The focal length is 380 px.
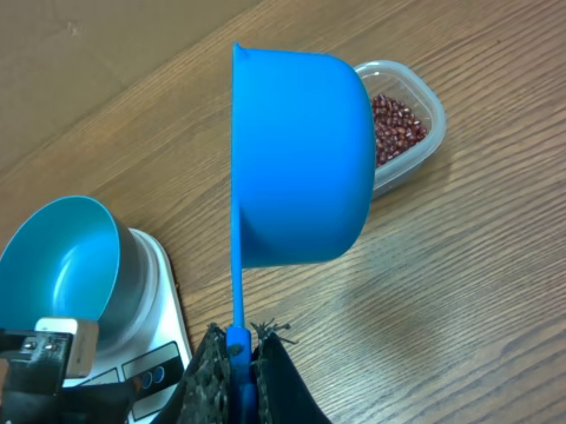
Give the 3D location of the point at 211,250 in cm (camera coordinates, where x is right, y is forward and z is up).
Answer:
(-8.1, 42.8, -4.3)

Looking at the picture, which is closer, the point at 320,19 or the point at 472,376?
the point at 472,376

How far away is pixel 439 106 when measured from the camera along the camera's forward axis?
0.326 metres

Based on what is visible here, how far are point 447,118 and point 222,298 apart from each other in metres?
0.298

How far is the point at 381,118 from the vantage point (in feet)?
1.245

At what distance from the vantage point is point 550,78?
387 millimetres

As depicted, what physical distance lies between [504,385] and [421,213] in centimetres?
15.3

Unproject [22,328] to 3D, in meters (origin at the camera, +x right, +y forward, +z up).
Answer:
(-0.271, 0.376, -0.121)

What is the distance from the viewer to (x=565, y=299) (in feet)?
1.027

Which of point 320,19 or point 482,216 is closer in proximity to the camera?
point 482,216

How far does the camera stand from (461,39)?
0.435 m

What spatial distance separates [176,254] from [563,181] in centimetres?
38.5

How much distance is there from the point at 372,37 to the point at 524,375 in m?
0.388

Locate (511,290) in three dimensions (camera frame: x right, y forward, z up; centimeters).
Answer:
(18.5, 32.6, -6.4)

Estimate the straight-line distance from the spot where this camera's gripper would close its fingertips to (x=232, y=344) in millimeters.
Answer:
16

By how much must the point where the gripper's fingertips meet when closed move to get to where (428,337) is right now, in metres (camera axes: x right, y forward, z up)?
(0.129, 0.236, -0.071)

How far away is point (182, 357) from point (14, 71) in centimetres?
46.7

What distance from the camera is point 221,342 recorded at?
8.1 centimetres

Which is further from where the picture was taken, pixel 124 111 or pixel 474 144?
pixel 124 111

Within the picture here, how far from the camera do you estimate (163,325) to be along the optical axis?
386 mm

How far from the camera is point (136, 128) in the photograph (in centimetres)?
55.0

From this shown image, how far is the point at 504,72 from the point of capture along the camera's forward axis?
40.4cm

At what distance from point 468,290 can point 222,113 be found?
354 millimetres

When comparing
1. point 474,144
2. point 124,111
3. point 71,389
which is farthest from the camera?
point 124,111

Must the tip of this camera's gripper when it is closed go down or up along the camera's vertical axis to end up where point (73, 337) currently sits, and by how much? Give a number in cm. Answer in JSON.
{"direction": "down", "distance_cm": 5.4}

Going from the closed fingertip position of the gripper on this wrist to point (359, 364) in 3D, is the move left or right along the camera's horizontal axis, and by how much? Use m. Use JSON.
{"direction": "right", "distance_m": 0.073}

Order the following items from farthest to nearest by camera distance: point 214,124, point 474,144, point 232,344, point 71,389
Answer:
1. point 214,124
2. point 474,144
3. point 71,389
4. point 232,344
